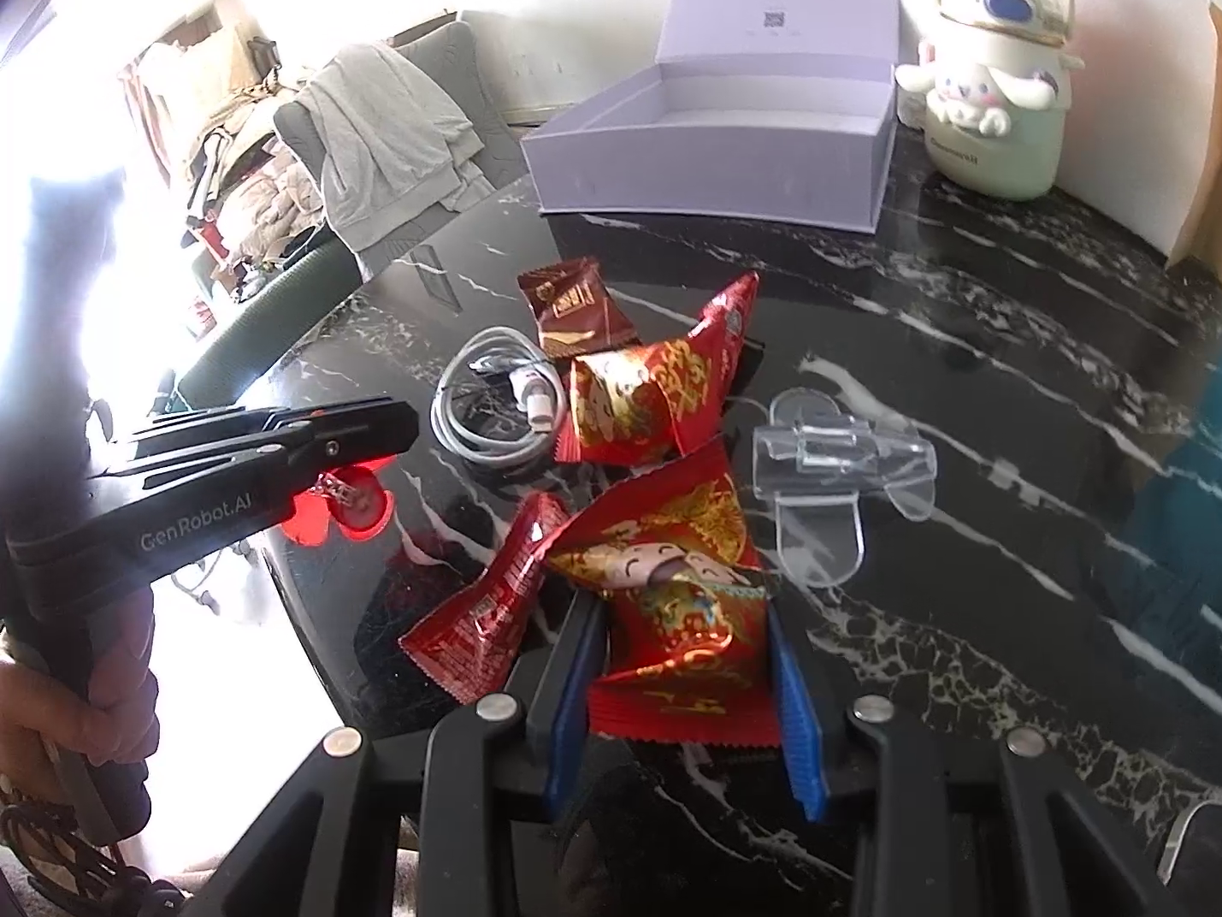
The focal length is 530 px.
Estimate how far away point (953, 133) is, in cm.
24.1
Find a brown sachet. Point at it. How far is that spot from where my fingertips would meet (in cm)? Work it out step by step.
Where the fingertips would meet: at (685, 614), depth ≈ 12.9 cm
Brown sachet: at (573, 304), depth ≈ 23.2 cm
Ahead = object depth - fingertip depth = 23.2 - 12.9 = 10.3 cm
Right of the fingertips ≈ -5.1 cm
Down from the fingertips ≈ -11.2 cm
Straight-line distance = √(ahead² + right² + down²) = √(10.3² + (-5.1)² + (-11.2)²) = 16.0 cm
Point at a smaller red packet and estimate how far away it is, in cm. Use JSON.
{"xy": [487, 612], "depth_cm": 14.8}
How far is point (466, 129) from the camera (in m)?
0.802
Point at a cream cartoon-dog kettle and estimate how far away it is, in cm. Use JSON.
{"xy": [992, 73], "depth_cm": 18.9}
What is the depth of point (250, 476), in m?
0.095
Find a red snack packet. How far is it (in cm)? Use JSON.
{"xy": [684, 630], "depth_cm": 10.4}
